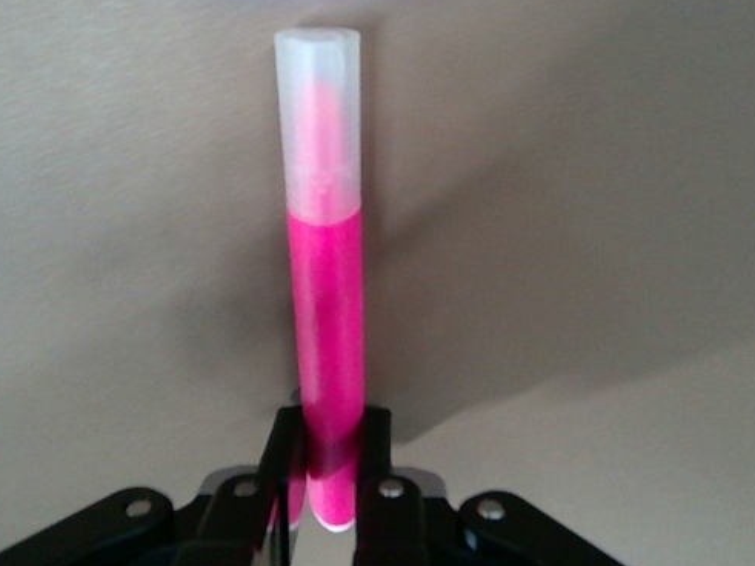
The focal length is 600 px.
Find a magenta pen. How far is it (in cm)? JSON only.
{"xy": [315, 57], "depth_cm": 10.5}
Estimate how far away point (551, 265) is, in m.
0.14
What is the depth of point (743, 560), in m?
0.19
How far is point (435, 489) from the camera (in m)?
0.15
